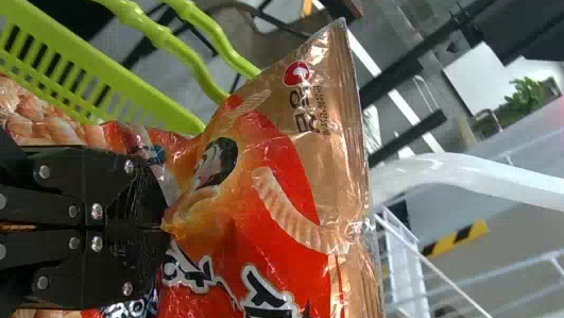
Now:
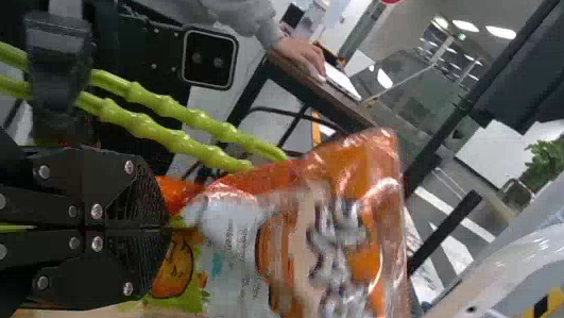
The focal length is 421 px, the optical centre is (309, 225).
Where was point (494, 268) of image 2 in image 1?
[382, 178]
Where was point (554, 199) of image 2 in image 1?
[513, 139]
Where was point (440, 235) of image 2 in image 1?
[399, 143]
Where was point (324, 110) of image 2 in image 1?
out of view
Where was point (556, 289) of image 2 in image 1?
[481, 222]
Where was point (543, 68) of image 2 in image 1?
[550, 0]
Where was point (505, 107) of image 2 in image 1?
[499, 33]
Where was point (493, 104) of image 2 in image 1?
[488, 26]
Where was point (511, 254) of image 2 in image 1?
[399, 170]
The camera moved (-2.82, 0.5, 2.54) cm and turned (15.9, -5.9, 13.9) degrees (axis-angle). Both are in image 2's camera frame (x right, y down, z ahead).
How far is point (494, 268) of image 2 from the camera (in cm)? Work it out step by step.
Match in image 1: (382, 178)
Lens distortion: small
With the camera's turn undone = (382, 178) rotated by (-15.9, 5.9, -13.9) degrees = (428, 273)
Disparity in x = 428 - 494 = -66 px
Pixels from centre = 428 - 309 = 119 px
Depth = (focal length * move right - pixels from centre * move ahead) / disparity = (421 * (-2.82) - 119 * 2.54) / (-66) = (-1187.22 - 302.26) / (-66) = -1489.48 / (-66) = 22.6 cm
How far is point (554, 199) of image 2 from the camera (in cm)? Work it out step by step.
Match in image 1: (513, 139)
Lens distortion: small
With the camera's turn undone = (513, 139) rotated by (-15.9, 5.9, -13.9) degrees = (547, 202)
Disparity in x = 547 - 554 = -7 px, too small to triangulate
Estimated depth ≈ 197.6 cm
